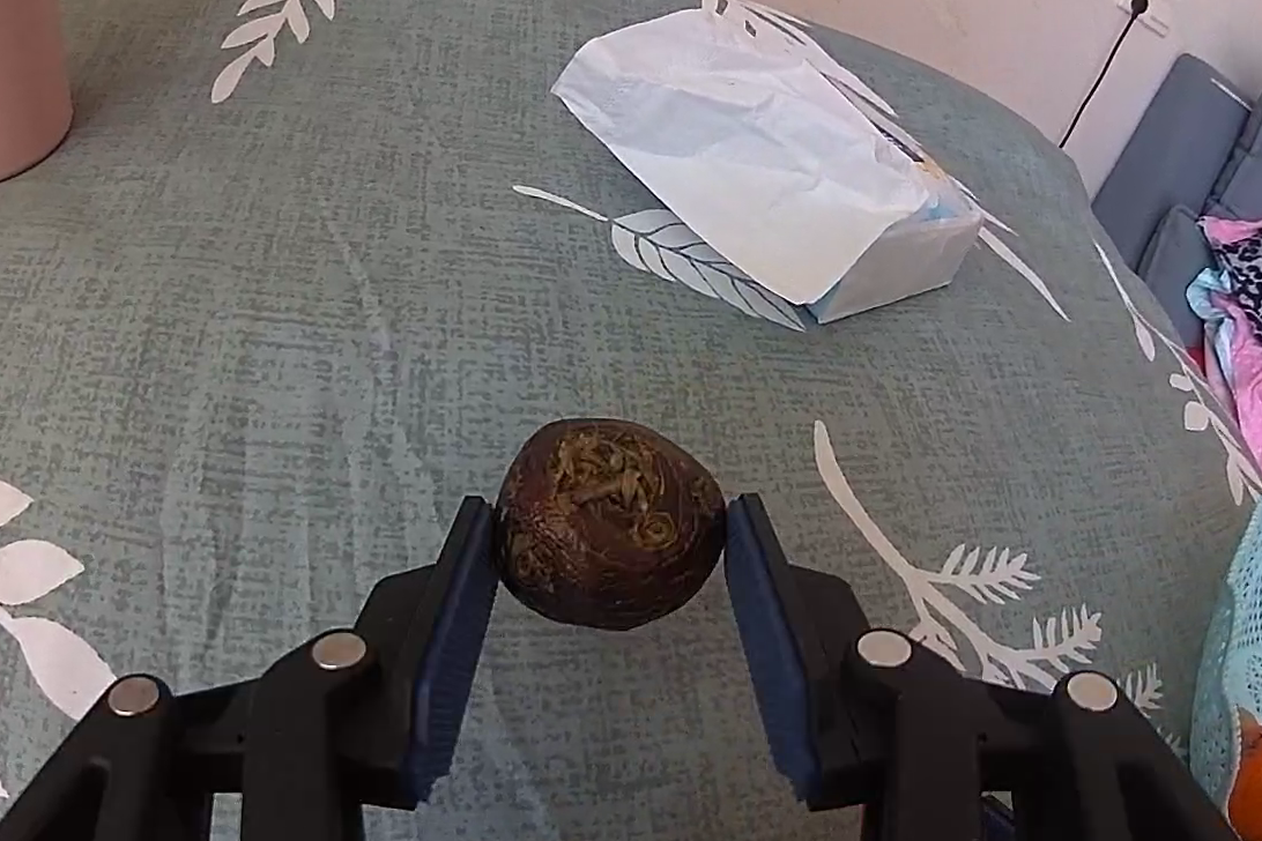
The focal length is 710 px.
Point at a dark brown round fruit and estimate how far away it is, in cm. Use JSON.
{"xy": [610, 538], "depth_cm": 11.0}
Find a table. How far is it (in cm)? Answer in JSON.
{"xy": [215, 322], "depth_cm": 17.6}
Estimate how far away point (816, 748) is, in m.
0.066
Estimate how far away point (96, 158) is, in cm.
20.5
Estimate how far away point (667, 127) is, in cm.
23.1
